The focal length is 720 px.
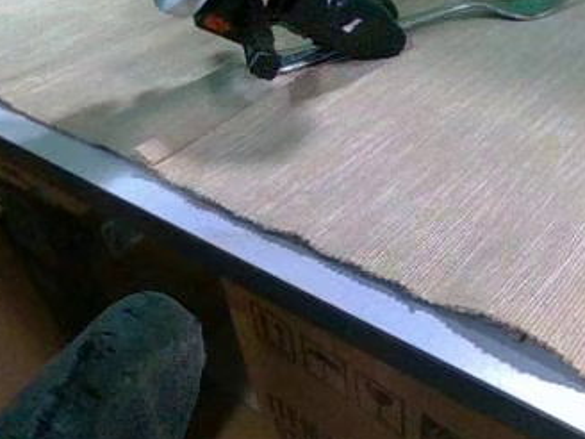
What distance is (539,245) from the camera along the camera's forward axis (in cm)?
23.6

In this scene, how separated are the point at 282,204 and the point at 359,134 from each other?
0.051 m

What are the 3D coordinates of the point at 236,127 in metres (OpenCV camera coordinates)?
(-0.024, -0.039, 0.320)

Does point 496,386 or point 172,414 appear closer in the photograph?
point 172,414

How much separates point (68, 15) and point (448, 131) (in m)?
0.256

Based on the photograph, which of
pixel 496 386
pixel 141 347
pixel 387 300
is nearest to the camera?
pixel 141 347

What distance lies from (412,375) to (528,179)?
0.093 m

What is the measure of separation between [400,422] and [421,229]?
0.982 ft

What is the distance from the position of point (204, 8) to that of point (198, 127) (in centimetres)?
5.1

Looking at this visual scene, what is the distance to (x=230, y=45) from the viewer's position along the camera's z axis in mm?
382

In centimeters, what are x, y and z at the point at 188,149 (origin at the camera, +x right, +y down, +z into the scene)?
(-4.3, -2.8, 31.3)

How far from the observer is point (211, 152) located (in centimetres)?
30.8

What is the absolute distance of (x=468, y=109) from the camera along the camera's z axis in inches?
12.04

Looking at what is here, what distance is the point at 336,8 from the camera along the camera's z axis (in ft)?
1.045

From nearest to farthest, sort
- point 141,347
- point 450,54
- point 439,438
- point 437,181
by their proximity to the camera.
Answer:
point 141,347, point 437,181, point 450,54, point 439,438

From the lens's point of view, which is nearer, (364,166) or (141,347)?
(141,347)

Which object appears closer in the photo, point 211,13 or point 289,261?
point 289,261

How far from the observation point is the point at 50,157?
32.7 centimetres

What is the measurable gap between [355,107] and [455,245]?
0.098 m

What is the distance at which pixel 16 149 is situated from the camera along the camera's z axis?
34.2 cm

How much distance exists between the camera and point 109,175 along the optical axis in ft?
1.012

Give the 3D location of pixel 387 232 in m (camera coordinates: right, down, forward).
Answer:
(0.033, 0.005, 0.253)

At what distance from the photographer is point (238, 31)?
0.310 metres
